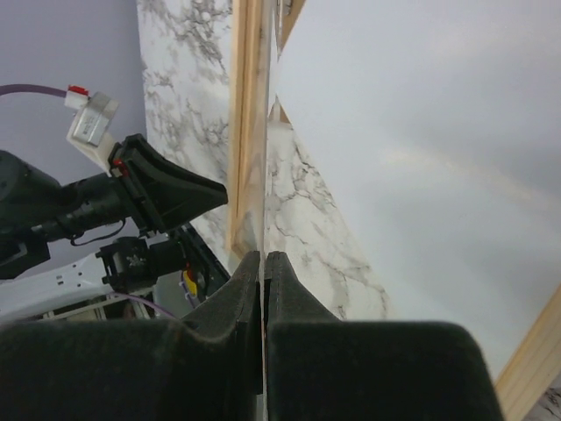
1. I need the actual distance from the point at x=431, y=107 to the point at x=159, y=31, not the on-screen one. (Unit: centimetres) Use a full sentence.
The segment joining the point at x=431, y=107 and the point at x=159, y=31 has a length of 51.3 centimetres.
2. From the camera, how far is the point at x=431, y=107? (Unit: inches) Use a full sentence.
Looking through the camera, the point at x=431, y=107 is about 7.9 inches away.
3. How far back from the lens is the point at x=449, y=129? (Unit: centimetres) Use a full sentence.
Looking through the camera, the point at x=449, y=129 is about 19.6 centimetres away.
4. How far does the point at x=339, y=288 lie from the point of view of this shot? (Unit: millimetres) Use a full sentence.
Relative to the camera, the point at x=339, y=288 sits at a depth of 309 millimetres.
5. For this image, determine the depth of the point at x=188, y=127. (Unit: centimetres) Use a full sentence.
Measured from the camera, the point at x=188, y=127 is 53.6 centimetres away.
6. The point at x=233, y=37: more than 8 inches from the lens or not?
Yes.
